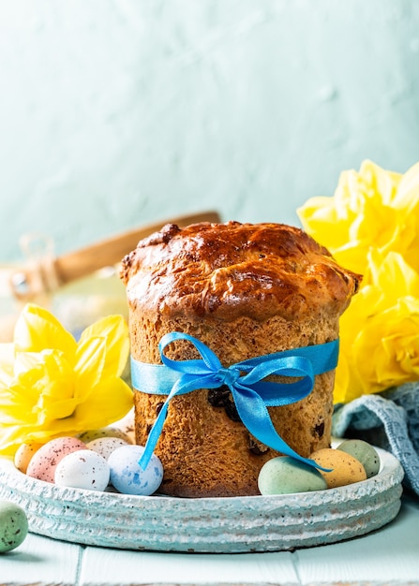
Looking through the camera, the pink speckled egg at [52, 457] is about 58.5 cm away.
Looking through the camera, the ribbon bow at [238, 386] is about 56.7 cm away.
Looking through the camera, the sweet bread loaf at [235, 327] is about 57.3 cm away.
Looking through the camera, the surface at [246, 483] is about 58.3 cm away.
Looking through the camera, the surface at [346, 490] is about 55.5 cm away.
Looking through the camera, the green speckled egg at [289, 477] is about 55.4 cm away.
